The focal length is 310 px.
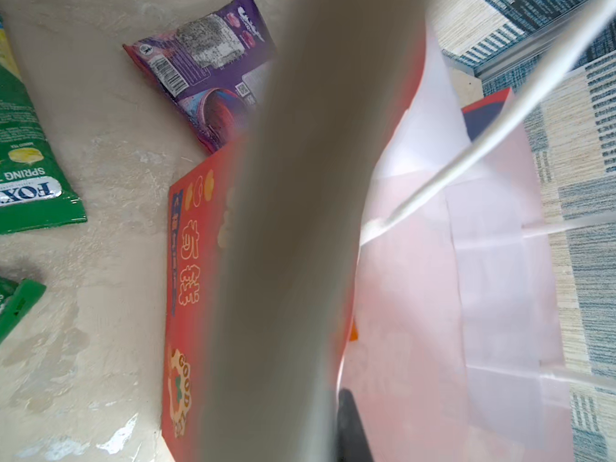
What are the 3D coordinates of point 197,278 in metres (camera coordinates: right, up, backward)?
(-0.072, -0.030, -0.210)

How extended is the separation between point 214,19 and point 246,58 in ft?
0.150

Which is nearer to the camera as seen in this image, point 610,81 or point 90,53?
point 90,53

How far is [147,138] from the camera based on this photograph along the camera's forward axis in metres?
0.312

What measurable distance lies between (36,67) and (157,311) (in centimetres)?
21.6

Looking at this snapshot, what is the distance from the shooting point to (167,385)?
268mm

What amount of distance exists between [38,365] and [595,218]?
33.59 inches

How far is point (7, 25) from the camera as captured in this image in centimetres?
27.1

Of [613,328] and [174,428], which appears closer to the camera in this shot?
[174,428]

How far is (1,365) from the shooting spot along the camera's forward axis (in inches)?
9.50

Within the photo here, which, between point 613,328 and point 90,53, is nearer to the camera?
point 90,53

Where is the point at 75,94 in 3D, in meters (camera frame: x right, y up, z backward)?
(-0.201, 0.112, -0.288)

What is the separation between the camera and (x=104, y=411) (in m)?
0.266

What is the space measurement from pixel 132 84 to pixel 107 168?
0.083 metres

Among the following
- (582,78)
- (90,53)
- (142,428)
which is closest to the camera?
(142,428)

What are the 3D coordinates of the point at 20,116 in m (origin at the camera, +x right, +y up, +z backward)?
(-0.213, 0.080, -0.248)

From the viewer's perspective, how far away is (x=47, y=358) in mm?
254

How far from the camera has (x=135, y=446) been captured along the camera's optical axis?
273mm

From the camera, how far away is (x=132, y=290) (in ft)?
0.944

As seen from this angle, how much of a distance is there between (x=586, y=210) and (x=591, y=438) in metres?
0.453

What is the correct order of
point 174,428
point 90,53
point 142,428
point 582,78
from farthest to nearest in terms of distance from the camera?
point 582,78
point 90,53
point 142,428
point 174,428

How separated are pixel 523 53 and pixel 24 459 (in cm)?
96.0

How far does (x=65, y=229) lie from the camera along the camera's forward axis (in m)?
0.270
